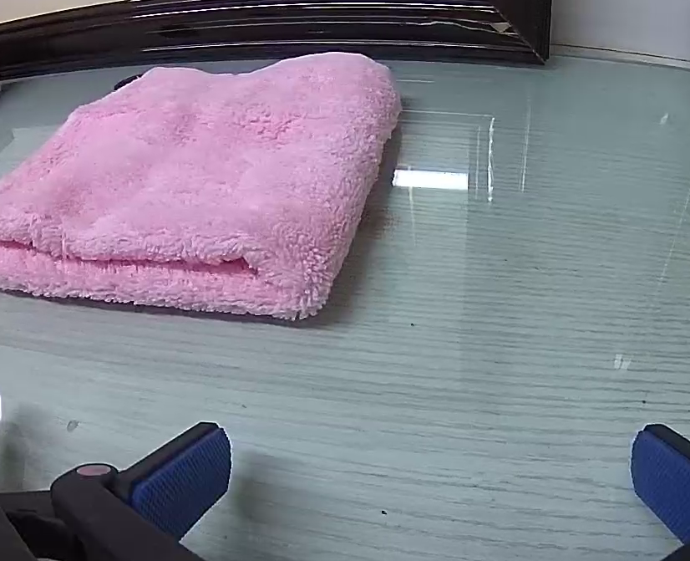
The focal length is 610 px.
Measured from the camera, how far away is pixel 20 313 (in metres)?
0.222

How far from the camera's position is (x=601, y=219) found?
9.35 inches

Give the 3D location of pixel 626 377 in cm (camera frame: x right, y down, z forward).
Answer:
(8.4, 2.9, 17.2)

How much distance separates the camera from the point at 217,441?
0.124 metres

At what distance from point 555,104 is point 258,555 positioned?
285 millimetres

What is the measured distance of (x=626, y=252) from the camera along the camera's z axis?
0.719 feet

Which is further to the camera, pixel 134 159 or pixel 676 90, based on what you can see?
pixel 676 90

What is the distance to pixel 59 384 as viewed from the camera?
7.53 inches

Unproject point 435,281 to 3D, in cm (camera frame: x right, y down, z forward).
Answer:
(3.1, 0.0, 21.5)

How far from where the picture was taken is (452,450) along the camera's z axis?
0.160 meters

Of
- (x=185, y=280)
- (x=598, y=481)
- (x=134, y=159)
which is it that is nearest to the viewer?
(x=598, y=481)

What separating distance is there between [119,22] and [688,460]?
46.1 centimetres

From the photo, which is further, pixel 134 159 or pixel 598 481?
pixel 134 159

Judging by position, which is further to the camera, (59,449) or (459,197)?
(459,197)

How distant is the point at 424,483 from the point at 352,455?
0.021m

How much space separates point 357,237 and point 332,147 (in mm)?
36

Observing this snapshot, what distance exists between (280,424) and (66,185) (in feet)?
0.431

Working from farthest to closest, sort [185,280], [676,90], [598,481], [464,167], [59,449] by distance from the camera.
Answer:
[676,90]
[464,167]
[185,280]
[59,449]
[598,481]

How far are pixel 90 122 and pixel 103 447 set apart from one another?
0.173 metres

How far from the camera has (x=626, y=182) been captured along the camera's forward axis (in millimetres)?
257

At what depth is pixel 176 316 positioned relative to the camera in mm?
212

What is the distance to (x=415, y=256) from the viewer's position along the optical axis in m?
0.228

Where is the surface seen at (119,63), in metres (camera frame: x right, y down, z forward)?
(-0.180, -0.166, 0.444)
